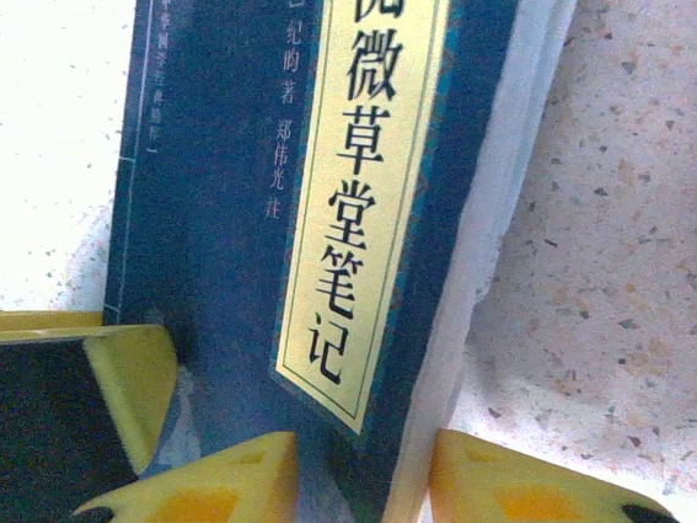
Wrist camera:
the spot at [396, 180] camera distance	9.3 cm
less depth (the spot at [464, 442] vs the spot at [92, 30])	the spot at [464, 442]
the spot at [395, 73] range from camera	9.2 cm
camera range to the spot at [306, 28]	10.8 cm
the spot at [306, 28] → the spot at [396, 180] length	4.3 cm
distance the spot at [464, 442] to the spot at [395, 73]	6.8 cm
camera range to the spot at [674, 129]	9.9 cm
